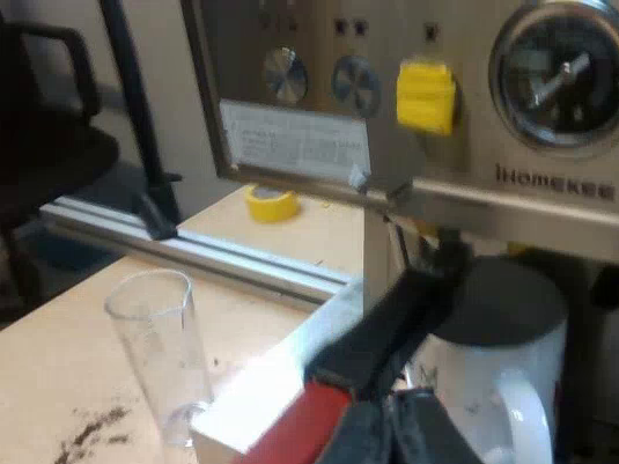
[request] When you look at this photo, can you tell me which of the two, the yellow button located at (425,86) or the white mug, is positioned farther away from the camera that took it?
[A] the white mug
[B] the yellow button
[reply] [A]
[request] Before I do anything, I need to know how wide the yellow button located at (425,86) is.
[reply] 0.020 m
